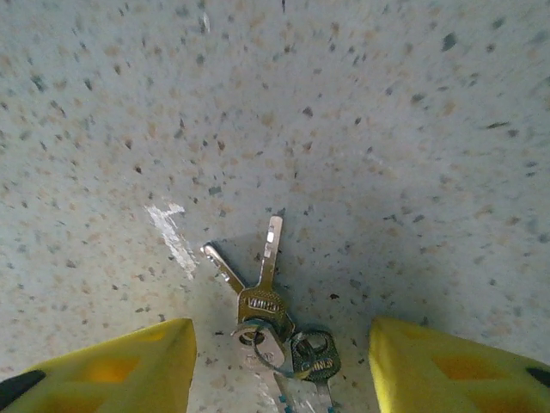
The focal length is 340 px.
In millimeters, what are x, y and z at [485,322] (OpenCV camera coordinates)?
(57, 30, 90)

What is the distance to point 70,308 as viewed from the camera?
11.2cm

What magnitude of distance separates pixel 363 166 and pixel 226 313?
0.195 feet

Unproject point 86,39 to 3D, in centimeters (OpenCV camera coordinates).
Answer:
(-5.9, -5.3, 10.3)

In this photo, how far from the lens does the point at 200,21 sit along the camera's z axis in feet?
0.316

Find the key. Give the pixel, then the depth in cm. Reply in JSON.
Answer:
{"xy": [269, 258], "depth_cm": 9.8}

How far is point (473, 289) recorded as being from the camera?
90mm

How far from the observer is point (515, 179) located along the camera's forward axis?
86 millimetres

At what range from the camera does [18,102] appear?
0.357 ft

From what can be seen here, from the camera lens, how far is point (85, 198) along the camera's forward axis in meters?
0.107

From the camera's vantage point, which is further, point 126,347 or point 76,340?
point 76,340

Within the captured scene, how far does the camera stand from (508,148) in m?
0.086

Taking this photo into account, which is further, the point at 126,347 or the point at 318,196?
the point at 318,196

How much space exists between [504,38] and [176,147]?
0.092 m

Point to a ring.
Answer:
[249,334]

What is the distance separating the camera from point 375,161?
0.091 m

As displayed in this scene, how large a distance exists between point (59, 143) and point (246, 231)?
6.7cm

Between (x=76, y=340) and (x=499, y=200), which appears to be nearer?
(x=499, y=200)

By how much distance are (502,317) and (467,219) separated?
2.8 centimetres
